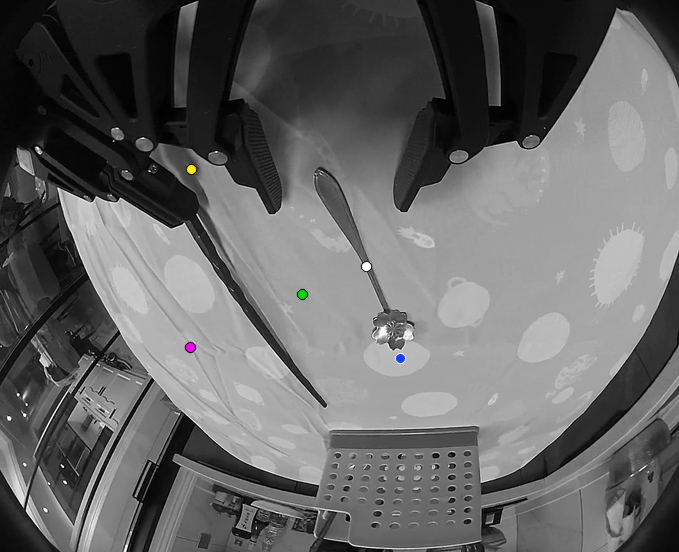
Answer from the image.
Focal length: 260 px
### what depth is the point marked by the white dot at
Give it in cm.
14.7 cm

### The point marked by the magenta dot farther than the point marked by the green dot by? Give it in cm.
6.8 cm

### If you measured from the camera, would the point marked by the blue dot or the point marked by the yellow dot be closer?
The point marked by the yellow dot

